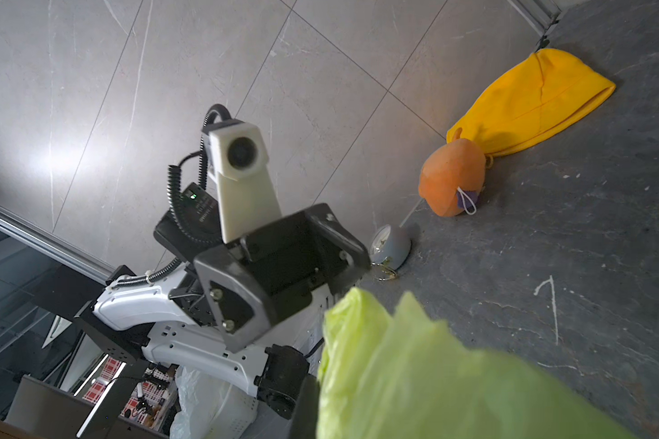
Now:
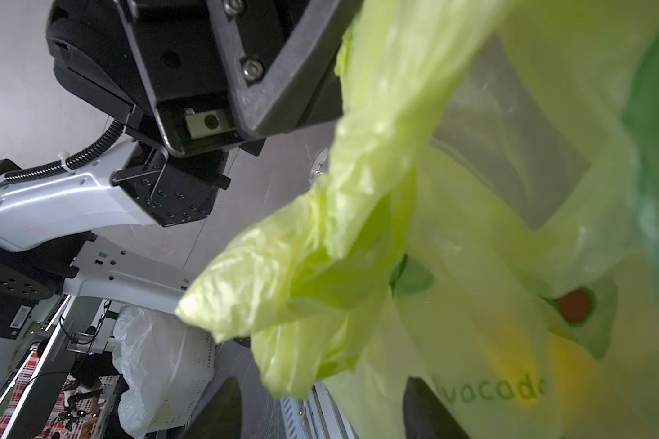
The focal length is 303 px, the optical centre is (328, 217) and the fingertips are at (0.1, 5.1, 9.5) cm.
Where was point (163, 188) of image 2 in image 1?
[198, 306]
